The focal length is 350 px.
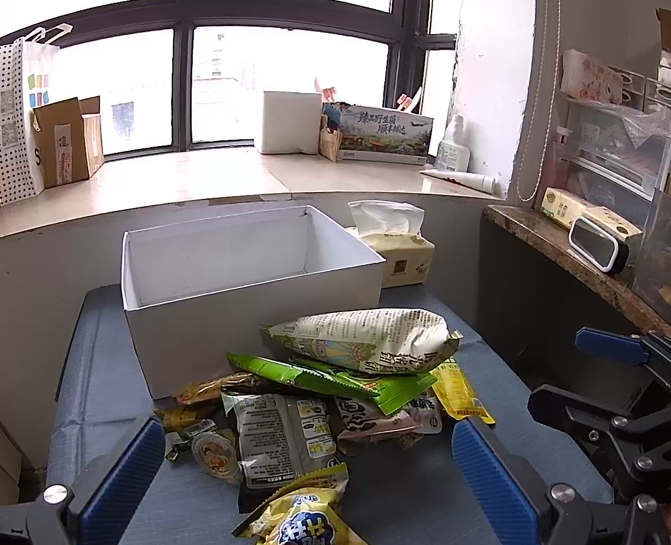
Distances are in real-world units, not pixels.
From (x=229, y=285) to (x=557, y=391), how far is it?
1.607ft

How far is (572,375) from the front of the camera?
1.103 metres

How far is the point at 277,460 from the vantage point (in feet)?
0.820

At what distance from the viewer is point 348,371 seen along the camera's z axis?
323 millimetres

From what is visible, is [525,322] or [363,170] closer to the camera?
[363,170]

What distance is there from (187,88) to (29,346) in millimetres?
809

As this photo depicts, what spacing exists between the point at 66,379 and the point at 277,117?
78.3 cm

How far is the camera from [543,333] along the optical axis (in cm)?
124.1

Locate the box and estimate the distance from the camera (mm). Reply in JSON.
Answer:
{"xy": [256, 288], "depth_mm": 332}

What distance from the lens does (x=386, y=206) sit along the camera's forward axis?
0.566m

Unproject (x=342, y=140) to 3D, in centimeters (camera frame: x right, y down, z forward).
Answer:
(2.3, -35.3, 88.7)

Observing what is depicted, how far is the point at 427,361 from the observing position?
28.1 cm

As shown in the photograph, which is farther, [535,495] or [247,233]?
[247,233]

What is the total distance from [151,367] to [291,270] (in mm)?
313

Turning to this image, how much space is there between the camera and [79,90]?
731 mm

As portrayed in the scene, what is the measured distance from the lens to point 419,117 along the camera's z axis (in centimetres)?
93.8

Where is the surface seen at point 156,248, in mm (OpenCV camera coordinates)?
(-254, -40, 453)

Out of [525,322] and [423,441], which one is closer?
[423,441]
